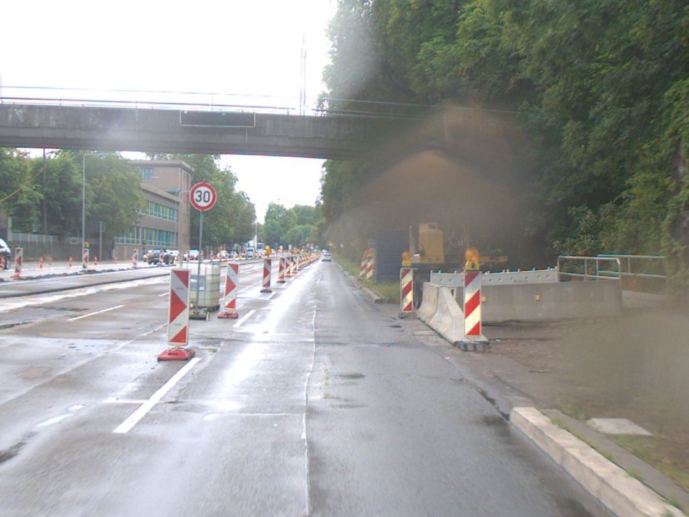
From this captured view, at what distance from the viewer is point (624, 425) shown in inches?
343

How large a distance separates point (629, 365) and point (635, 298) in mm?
9648

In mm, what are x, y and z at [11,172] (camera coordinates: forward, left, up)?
(76883, 25726, 6329)

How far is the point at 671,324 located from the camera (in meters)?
17.2

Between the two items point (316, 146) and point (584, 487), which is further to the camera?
point (316, 146)

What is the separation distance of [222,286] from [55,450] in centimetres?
1594

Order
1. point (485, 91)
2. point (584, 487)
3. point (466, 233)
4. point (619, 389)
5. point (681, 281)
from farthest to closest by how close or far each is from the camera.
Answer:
point (485, 91) → point (466, 233) → point (681, 281) → point (619, 389) → point (584, 487)

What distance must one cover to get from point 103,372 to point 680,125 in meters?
10.1

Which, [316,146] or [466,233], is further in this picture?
[316,146]

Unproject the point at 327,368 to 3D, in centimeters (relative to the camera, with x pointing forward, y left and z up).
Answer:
(1326, 23, -139)

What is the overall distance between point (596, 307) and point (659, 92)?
4823 millimetres

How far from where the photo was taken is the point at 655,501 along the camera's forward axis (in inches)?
229

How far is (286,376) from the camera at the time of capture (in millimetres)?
12330

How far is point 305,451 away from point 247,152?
28.1 metres

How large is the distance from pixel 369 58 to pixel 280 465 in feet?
133

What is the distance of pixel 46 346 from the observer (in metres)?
15.3

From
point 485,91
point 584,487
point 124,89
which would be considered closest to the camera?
point 584,487

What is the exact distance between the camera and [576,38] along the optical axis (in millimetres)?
16739

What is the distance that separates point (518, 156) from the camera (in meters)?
32.3

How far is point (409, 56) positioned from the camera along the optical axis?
164 feet

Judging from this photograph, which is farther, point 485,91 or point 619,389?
point 485,91

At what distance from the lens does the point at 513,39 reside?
59.2 ft

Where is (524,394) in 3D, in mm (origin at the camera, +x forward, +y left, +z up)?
(10953, -1969, -1413)
